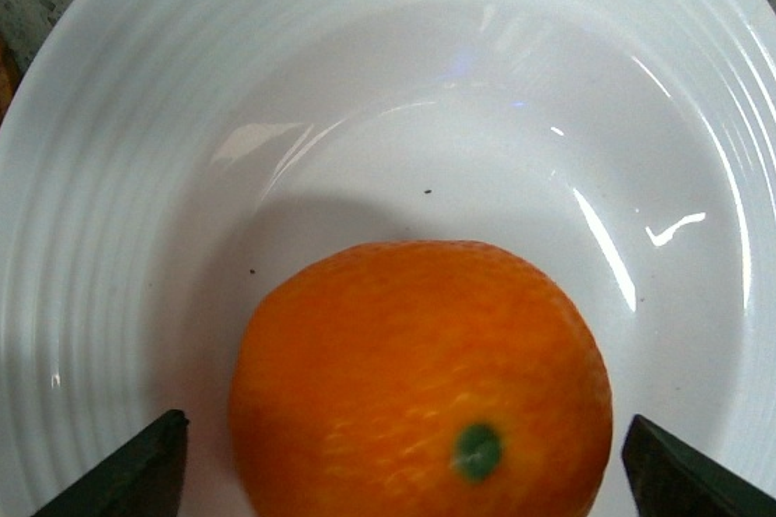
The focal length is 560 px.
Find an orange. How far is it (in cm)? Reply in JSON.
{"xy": [420, 404], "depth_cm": 8.2}
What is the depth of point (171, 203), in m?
0.104
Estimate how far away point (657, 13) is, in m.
0.136
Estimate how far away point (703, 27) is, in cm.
13.9
